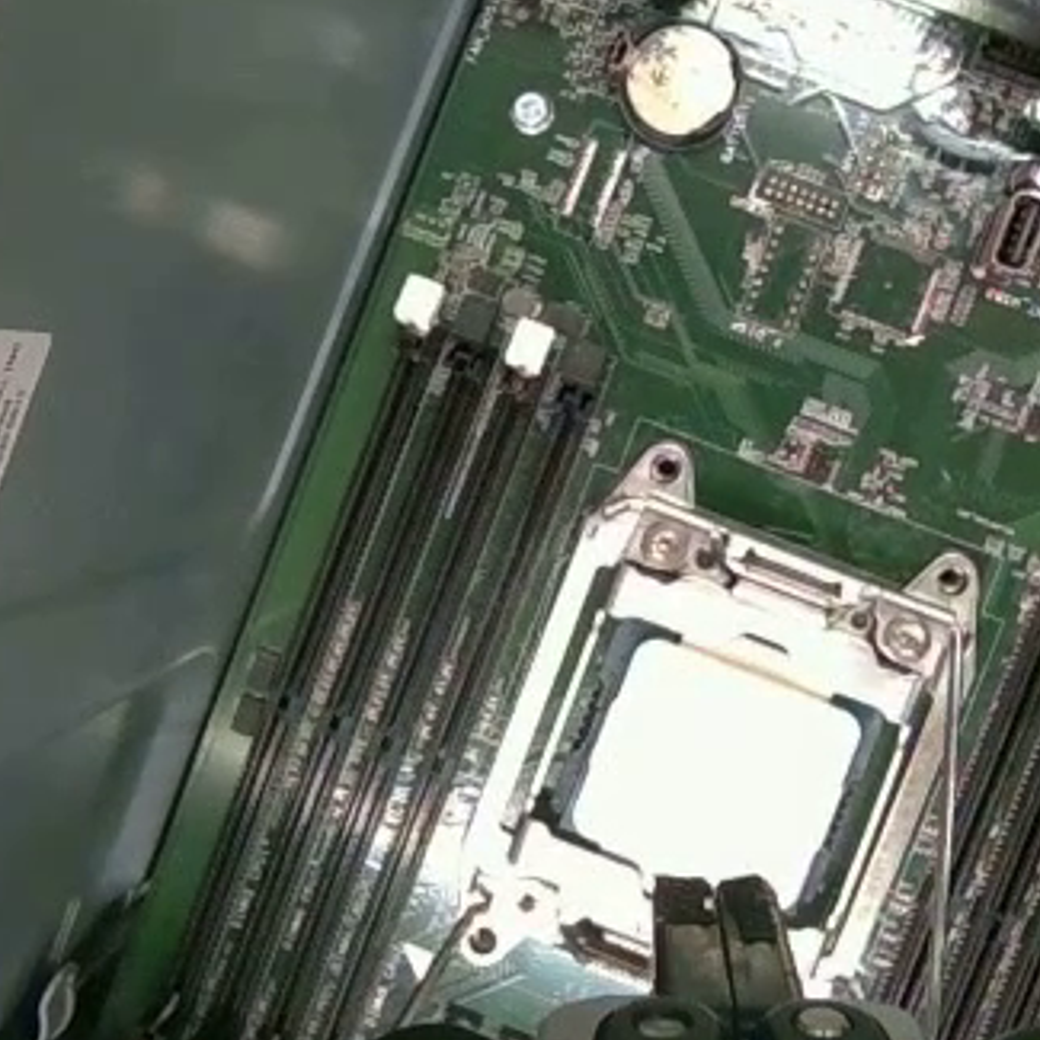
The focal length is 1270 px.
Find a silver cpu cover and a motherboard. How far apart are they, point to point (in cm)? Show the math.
Silver cpu cover: at (731, 696), depth ≈ 22.4 cm
Motherboard: at (910, 500), depth ≈ 23.1 cm
Offset in the image plane ≈ 4.7 cm
Depth offset = 23.1 - 22.4 = 0.7 cm
Straight-line distance = √(offset in the image plane² + depth offset²) = √(4.7² + 0.7²) = 4.8 cm
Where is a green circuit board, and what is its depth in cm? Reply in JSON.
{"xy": [888, 404], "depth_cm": 23.1}
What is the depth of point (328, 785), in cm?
23.4
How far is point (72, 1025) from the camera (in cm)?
23.1
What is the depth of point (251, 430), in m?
0.21
